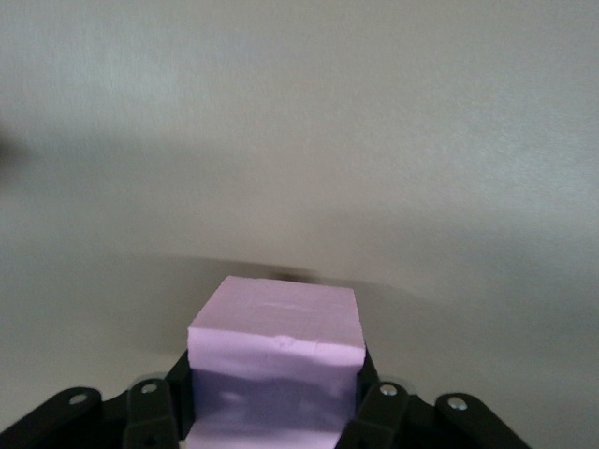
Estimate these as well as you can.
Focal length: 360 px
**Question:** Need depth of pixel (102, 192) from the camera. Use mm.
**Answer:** Approximately 208 mm.

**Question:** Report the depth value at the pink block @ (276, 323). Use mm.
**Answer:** 134 mm, roughly.

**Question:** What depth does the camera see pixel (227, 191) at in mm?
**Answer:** Close to 207 mm.

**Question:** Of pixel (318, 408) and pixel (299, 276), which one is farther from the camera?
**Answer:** Pixel (299, 276) is deeper.

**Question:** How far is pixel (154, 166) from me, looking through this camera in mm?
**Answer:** It's roughly 205 mm from the lens.

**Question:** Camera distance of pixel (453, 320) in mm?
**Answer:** 221 mm from the camera.

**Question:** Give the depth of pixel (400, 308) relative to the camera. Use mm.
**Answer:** The depth is 219 mm.

